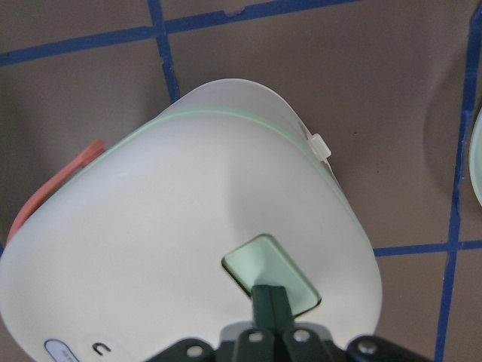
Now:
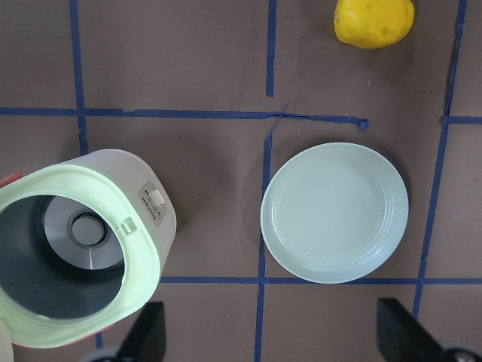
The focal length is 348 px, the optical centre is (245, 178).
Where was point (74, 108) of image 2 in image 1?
[149, 24]
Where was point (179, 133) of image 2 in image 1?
[320, 36]
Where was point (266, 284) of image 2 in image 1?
[459, 251]
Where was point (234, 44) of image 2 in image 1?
out of view
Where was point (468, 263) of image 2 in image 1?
out of view
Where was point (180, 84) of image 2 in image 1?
out of view
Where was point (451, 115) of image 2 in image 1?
out of view
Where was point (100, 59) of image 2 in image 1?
out of view
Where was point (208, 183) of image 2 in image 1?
[370, 112]
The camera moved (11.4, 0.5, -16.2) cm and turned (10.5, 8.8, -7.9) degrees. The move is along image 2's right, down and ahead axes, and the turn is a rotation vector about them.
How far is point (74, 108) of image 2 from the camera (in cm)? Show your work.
Match in image 1: (149, 24)
Lens distortion: small
Corrected for the turn = (149, 24) rotated by (-10.5, -8.8, 7.9) degrees = (115, 75)
Parallax in x = 115 - 74 = 41 px
Pixels from centre = 115 - 245 = -130 px
Depth = (focal length × move right - pixels from centre × move ahead) / parallax = (348 × 11.4 - (-130) × (-16.2)) / 41 = (3967.2 - 2106) / 41 = 1861.2 / 41 = 45.4 cm
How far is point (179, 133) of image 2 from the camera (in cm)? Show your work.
Match in image 1: (320, 36)
Lens distortion: small
Corrected for the turn = (320, 36) rotated by (-10.5, -8.8, 7.9) degrees = (276, 115)
Parallax in x = 276 - 179 = 97 px
Pixels from centre = 276 - 245 = 31 px
Depth = (focal length × move right - pixels from centre × move ahead) / parallax = (348 × 11.4 - 31 × (-16.2)) / 97 = (3967.2 - (-502.2)) / 97 = 4469.4 / 97 = 46.1 cm
